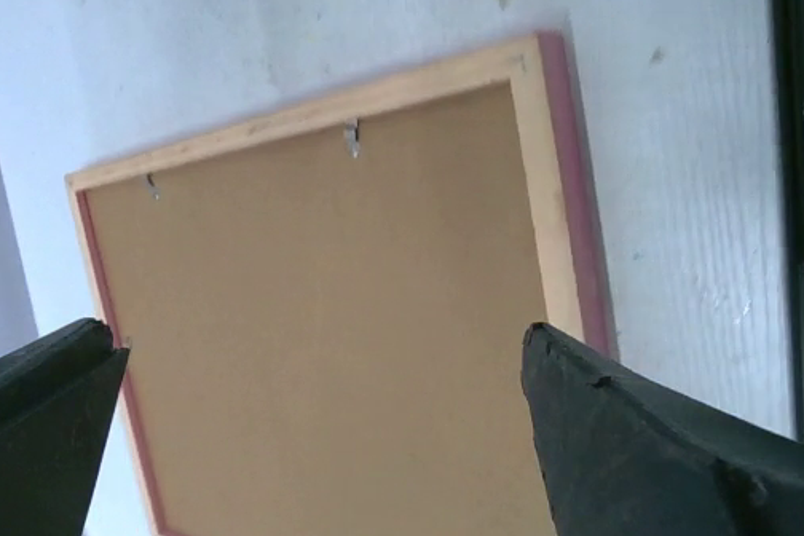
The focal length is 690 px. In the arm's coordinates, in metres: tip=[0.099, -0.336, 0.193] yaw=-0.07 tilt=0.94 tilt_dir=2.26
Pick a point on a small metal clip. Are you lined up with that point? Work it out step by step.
Small metal clip: at (350, 128)
Spot straight below the gripper: (637, 216)
Offset right in the image: about -0.153 m
Offset up in the image: about 0.026 m
Image right, in the arm's axes = (cos(yaw), sin(yaw)) = (cos(-0.07), sin(-0.07)) = (0.998, -0.070)
Image up, in the arm's axes = (-sin(yaw), cos(yaw)) = (0.070, 0.998)
Move = offset right * image right + offset up * image up = -0.153 * (0.998, -0.070) + 0.026 * (0.070, 0.998) = (-0.151, 0.037) m
New position = tip + move = (0.099, -0.336) + (-0.151, 0.037) = (-0.052, -0.299) m
Distance to move = sqrt((-0.151)^2 + 0.037^2) = 0.155 m
Lined up (within 0.02 m)? 0.155 >= 0.02, so no
